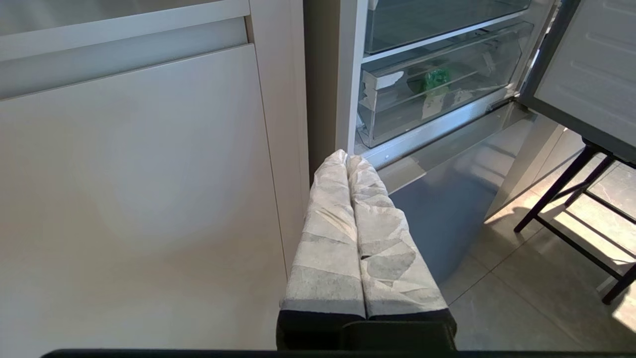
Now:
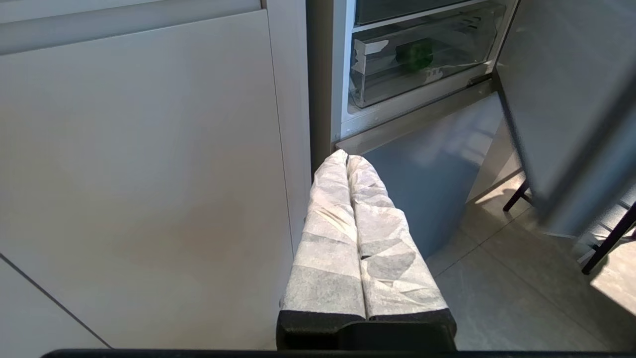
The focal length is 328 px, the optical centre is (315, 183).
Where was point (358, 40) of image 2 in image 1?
[368, 72]
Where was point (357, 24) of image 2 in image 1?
[366, 53]
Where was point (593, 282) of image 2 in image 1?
[615, 314]
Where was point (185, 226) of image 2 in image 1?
[161, 293]
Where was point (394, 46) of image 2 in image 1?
[408, 78]
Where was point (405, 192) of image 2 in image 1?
[416, 231]
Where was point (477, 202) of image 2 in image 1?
[486, 222]
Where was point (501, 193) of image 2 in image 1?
[511, 211]
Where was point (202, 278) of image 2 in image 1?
[186, 340]
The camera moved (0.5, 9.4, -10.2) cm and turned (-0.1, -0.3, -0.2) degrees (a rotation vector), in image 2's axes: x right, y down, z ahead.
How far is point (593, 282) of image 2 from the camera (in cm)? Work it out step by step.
In image 1: (615, 314)
Lens distortion: small
Without the rotation = (615, 314) rotated by (0.1, 0.3, 0.2) degrees = (617, 315)
Disparity in y = 315 − 282 = 33 px
Pixels from centre = 315 − 183 = 132 px
Depth = (focal length × move down − pixels from centre × move ahead) / disparity = (328 × 9.4 − 132 × (-10.2)) / 33 = (3083.2 − (-1346.4)) / 33 = 4429.6 / 33 = 134.2 cm
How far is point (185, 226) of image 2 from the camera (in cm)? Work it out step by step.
In image 1: (161, 293)
Lens distortion: small
Without the rotation = (161, 293) rotated by (0.1, 0.3, 0.2) degrees = (163, 292)
Disparity in y = 292 − 226 = 66 px
Pixels from centre = 292 − 183 = 109 px
Depth = (focal length × move down − pixels from centre × move ahead) / disparity = (328 × 9.4 − 109 × (-10.2)) / 66 = (3083.2 − (-1111.8)) / 66 = 4195 / 66 = 63.6 cm
